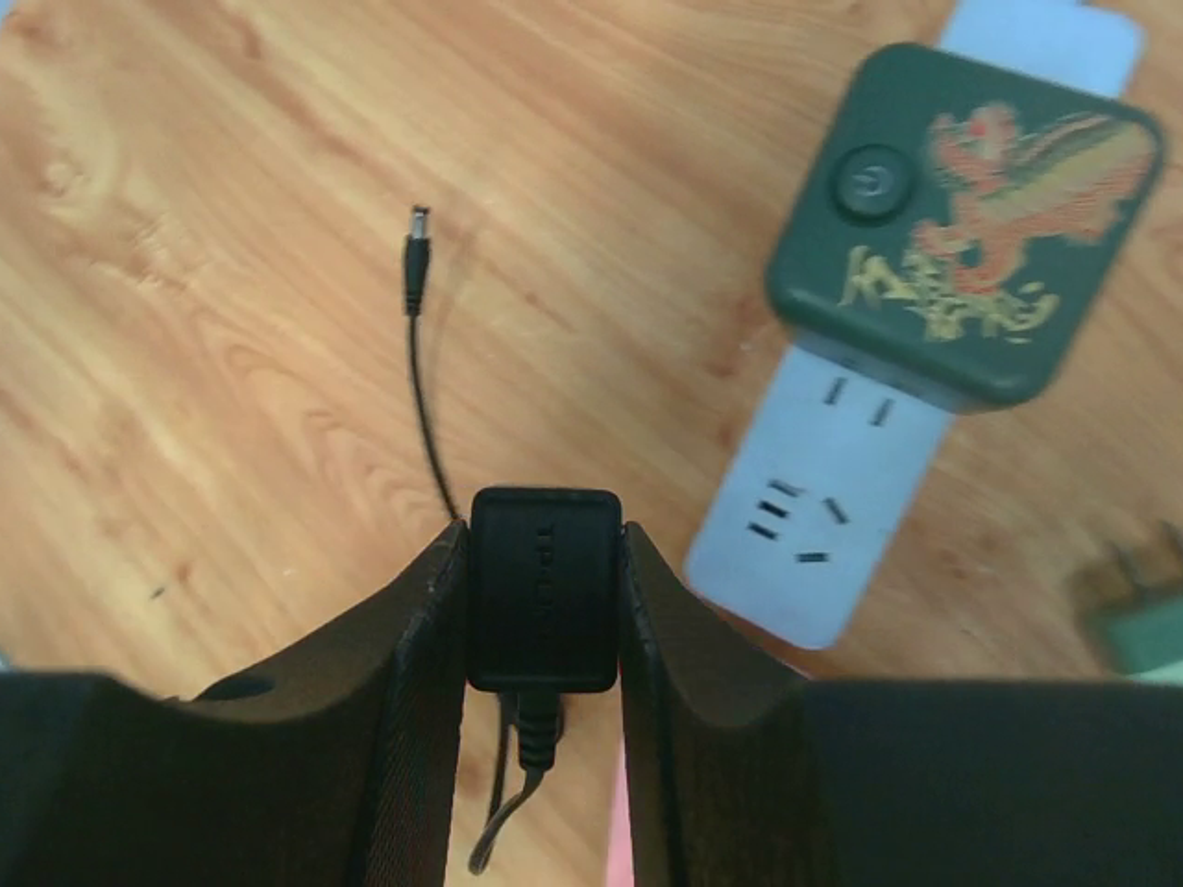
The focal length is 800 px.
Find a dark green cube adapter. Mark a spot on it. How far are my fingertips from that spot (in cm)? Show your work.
Where the fingertips would meet: pixel (546, 543), depth ≈ 14.9 cm
Dark green cube adapter: pixel (986, 170), depth ≈ 14.2 cm
Forward = object depth - fingertip depth = 14.2 - 14.9 = -0.7 cm
Right of the fingertips ≈ 7.9 cm
Down from the fingertips ≈ -6.8 cm
Straight-line distance = sqrt(forward^2 + right^2 + down^2) = sqrt((-0.7)^2 + 7.9^2 + (-6.8)^2) = 10.4 cm
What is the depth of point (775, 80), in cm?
23.9
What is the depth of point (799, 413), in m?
0.209
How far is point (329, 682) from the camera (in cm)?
7.6
